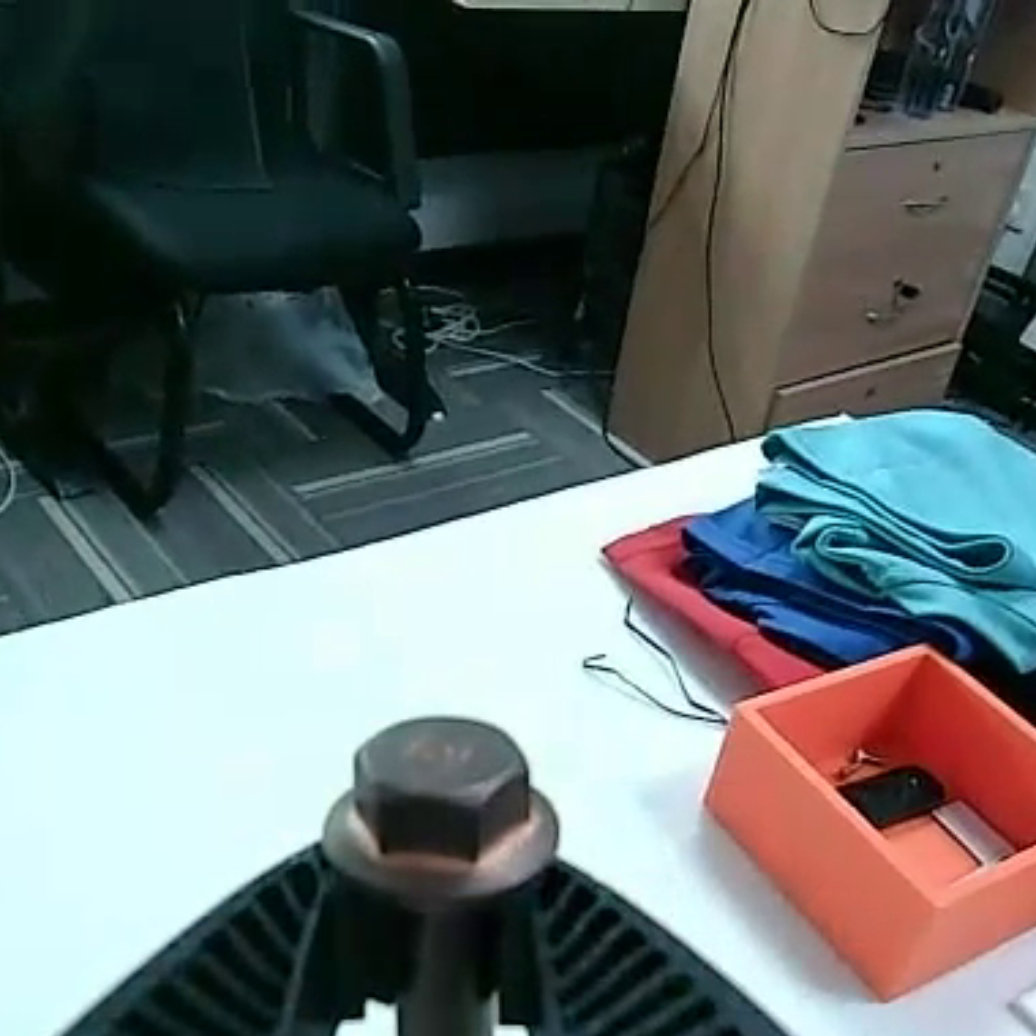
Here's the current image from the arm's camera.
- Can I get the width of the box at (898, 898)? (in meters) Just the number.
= 0.114
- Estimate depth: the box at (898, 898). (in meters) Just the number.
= 0.403
